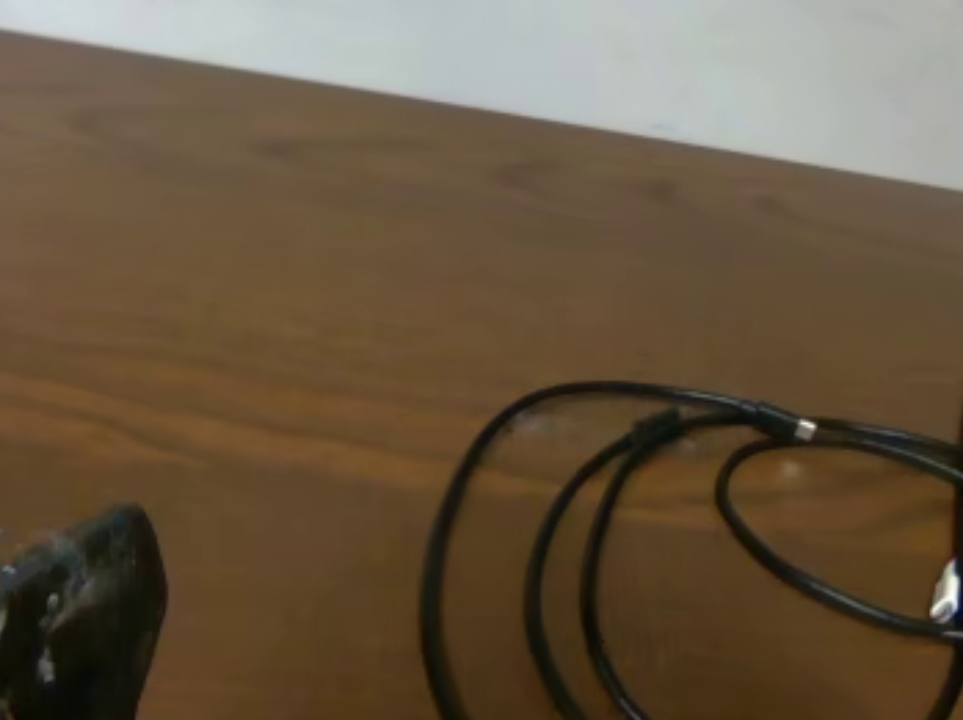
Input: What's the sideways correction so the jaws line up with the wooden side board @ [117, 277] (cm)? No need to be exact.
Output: Left: 21 centimeters.
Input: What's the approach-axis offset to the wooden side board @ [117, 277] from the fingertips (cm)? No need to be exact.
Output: 28 centimeters.
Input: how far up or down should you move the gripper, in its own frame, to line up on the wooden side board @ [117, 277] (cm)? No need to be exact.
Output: Down: 9 centimeters.
